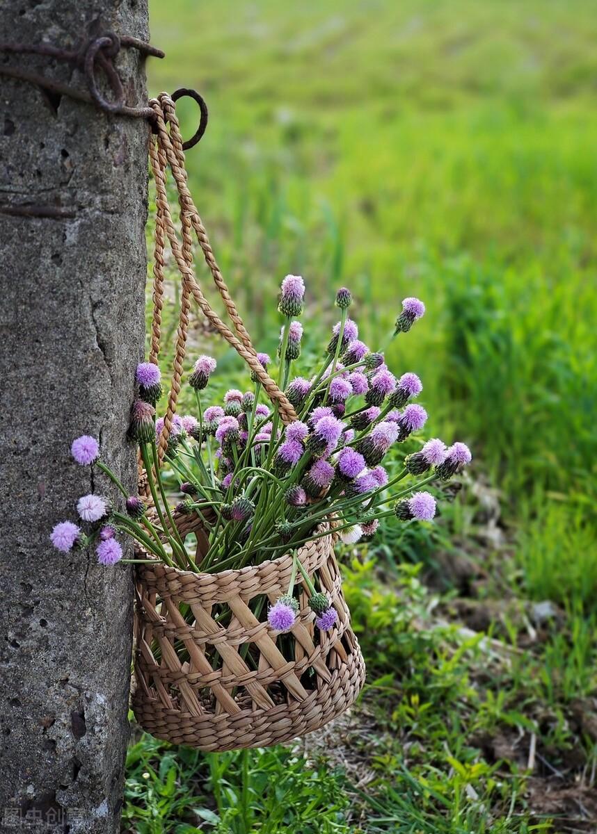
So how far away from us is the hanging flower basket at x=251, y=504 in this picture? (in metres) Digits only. 1.112
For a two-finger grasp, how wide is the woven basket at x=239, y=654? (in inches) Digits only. 7.7
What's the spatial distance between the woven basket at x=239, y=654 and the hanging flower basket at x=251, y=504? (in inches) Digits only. 5.1
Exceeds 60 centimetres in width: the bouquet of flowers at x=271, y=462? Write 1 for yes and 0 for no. 0
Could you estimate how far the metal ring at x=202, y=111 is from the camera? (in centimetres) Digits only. 116.8
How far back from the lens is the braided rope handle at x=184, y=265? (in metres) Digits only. 1.106
